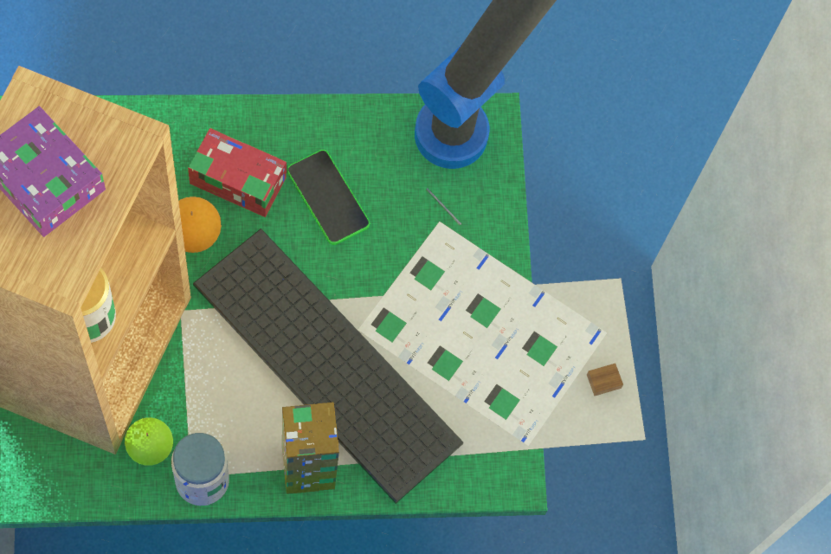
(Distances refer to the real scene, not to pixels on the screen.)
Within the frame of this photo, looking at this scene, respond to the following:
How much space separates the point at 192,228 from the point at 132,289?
0.295m

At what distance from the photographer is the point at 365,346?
2636mm

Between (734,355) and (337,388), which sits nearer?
(337,388)

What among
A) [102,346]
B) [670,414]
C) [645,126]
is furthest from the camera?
[645,126]

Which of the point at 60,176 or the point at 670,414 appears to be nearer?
the point at 60,176

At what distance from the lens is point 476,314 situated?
8.791ft

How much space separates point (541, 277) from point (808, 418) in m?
1.065

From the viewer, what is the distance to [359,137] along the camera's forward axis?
9.080 ft

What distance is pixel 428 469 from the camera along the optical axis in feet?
8.458

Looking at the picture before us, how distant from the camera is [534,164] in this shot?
3.635 metres

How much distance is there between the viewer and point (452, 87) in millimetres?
2566

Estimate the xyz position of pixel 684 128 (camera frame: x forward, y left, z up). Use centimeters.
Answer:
(368.6, -53.9, 29.8)

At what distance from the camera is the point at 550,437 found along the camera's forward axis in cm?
262.2

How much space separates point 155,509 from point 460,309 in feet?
1.722

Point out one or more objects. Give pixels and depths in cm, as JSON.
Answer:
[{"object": "phone", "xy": [328, 196], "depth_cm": 272.1}]

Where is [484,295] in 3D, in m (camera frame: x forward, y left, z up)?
(2.691, -0.101, -0.027)

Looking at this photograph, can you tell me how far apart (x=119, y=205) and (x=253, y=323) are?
582 millimetres

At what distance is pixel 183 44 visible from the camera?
12.055 feet
